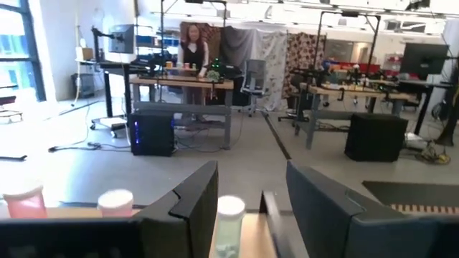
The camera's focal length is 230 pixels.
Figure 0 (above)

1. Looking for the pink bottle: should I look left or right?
left
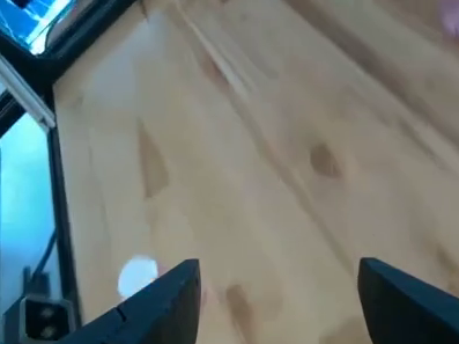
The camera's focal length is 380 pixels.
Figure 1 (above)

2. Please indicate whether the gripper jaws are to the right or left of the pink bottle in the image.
left
